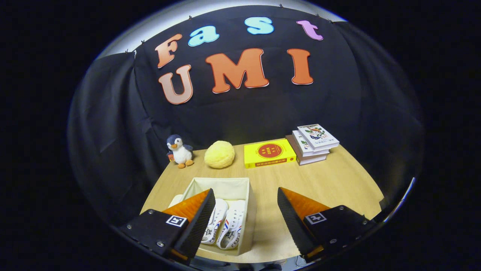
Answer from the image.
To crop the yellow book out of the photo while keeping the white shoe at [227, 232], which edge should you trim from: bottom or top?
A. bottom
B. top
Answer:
B
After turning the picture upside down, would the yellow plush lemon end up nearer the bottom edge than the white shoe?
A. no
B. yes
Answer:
B
